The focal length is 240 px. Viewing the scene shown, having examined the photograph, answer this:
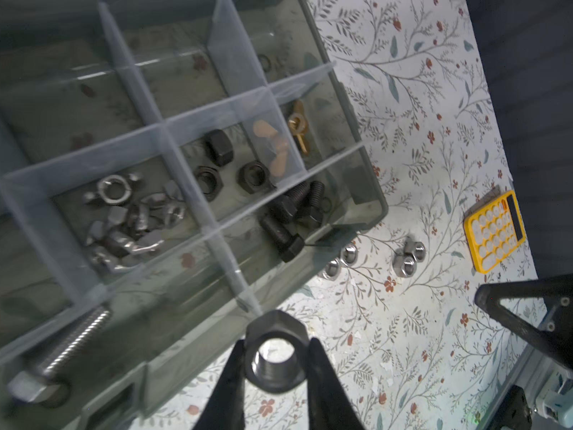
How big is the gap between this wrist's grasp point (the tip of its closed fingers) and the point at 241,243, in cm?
12.0

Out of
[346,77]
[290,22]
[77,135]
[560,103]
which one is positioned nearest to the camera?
[77,135]

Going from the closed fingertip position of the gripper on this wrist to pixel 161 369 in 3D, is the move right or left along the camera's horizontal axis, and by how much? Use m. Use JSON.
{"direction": "left", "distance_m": 0.078}

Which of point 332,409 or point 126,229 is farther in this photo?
point 126,229

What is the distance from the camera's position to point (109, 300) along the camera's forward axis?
0.158 m

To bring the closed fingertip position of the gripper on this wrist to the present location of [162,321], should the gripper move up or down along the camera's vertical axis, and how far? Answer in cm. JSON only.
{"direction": "down", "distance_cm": 2.2}

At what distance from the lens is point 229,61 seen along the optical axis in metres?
0.183

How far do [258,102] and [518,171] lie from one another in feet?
1.852

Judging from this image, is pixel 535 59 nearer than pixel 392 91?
No

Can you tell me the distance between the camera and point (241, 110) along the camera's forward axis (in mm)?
177

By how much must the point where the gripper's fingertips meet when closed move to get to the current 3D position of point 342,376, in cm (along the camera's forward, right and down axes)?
(15.5, 6.2, 10.3)

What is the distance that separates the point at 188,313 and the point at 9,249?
0.113 m

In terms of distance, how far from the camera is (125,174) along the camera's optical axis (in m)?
0.166

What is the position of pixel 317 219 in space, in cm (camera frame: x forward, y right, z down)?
(21.4, 2.6, 0.4)

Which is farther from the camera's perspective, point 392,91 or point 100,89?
point 392,91

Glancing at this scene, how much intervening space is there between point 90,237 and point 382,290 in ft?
0.920

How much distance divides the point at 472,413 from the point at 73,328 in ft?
1.595

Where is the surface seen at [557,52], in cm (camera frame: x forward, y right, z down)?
(40.4, 43.3, -24.3)

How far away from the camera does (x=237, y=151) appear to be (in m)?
0.210

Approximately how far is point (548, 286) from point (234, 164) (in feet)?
0.800

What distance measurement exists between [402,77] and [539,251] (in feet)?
1.493

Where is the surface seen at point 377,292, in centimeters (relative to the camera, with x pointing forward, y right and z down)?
(28.1, 10.3, 8.2)

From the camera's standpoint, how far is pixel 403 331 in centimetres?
29.6

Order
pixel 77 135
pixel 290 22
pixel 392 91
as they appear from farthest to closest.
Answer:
pixel 392 91 > pixel 290 22 > pixel 77 135

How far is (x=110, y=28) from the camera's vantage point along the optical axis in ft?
0.397

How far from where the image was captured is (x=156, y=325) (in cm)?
17.1

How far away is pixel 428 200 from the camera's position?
34.0 centimetres
